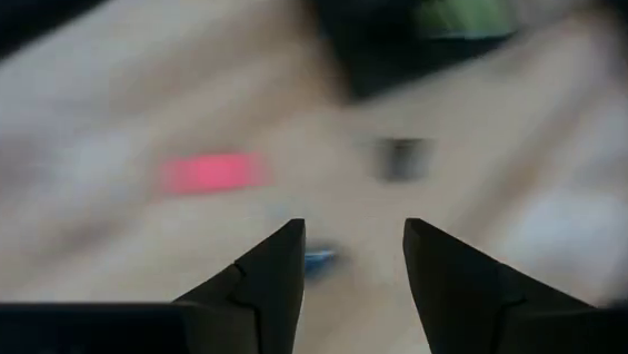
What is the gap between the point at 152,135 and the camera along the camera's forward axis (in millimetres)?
217

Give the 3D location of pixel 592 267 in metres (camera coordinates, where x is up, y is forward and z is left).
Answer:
(-0.086, 0.330, -0.265)

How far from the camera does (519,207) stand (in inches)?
12.20

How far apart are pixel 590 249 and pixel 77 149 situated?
0.43 metres

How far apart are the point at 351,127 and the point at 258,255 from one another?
0.648 feet

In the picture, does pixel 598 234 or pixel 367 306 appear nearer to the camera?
pixel 367 306

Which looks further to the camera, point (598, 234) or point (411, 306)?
point (598, 234)

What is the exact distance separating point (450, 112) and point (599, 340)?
285 millimetres

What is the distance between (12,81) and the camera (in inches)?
7.75

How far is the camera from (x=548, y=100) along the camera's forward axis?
34.9 cm

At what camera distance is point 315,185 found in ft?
0.81

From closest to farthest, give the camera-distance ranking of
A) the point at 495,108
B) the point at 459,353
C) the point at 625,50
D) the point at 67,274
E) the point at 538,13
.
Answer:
the point at 459,353, the point at 67,274, the point at 495,108, the point at 538,13, the point at 625,50

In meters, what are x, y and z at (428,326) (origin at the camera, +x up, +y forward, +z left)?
(-0.037, 0.088, -0.028)

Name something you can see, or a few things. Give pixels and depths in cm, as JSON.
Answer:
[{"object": "clip", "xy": [399, 156], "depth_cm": 27.5}, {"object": "eraser", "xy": [212, 175], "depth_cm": 22.4}]

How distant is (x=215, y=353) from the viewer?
0.04 m

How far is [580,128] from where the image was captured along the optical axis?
1.181 feet

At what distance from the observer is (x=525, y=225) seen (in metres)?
0.31

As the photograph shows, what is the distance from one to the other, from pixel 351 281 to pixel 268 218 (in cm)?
7.1
